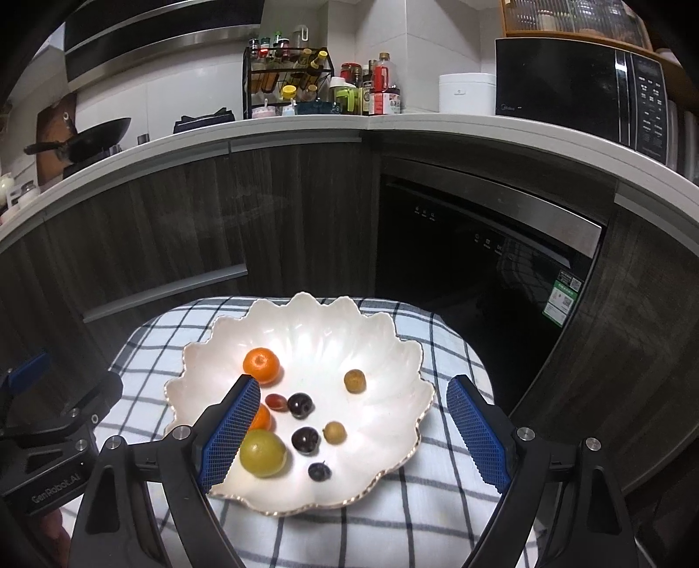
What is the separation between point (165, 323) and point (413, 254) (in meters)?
0.595

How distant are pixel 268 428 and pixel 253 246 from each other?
56.2cm

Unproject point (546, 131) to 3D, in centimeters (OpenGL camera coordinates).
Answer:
(26.5, 23.4, -24.3)

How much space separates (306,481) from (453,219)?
522 millimetres

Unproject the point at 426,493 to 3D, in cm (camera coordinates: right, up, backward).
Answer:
(7.1, -18.7, -20.7)

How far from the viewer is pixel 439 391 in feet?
1.029

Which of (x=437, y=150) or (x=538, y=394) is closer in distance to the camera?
(x=538, y=394)

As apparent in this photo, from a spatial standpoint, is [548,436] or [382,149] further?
[382,149]

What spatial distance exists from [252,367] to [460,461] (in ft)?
0.853

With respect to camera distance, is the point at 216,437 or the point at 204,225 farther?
the point at 204,225

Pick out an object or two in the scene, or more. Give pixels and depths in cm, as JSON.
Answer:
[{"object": "green-yellow round fruit", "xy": [263, 452], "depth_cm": 20.4}, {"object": "small red oval fruit", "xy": [275, 400], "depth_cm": 28.0}, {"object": "dark blue berry", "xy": [319, 471], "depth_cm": 21.6}]

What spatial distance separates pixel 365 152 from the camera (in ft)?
2.262

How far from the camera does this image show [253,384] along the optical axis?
10.5 centimetres

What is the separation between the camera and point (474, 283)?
0.516 meters

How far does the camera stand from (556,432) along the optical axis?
1.183 feet

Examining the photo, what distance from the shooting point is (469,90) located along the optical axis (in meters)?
0.546

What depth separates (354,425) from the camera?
10.84 inches

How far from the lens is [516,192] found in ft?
1.169
